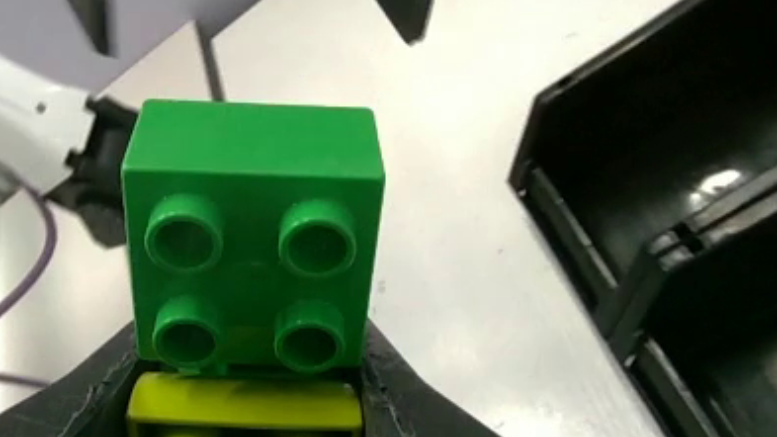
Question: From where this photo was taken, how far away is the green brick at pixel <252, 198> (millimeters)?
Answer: Roughly 96 mm from the viewpoint.

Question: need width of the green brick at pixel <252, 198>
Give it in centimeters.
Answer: Somewhere near 3.1 cm.

